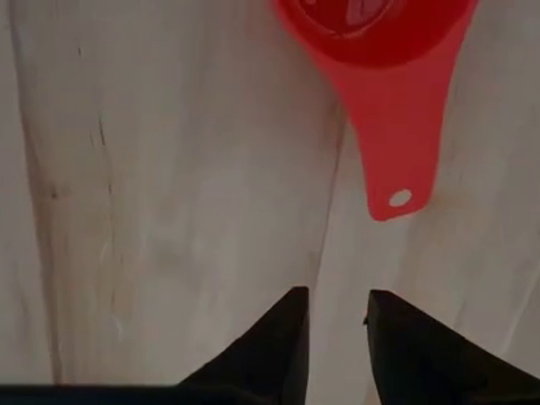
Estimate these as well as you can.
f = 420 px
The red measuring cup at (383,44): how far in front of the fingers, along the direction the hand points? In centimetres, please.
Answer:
That'd be 8.2 cm.
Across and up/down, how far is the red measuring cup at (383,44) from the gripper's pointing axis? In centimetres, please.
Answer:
Move 1.9 cm right and 7.1 cm up.
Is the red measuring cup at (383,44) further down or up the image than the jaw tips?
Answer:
In the image, the red measuring cup at (383,44) appears further up.
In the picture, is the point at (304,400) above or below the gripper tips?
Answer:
The point at (304,400) appears below the gripper tips in the picture.
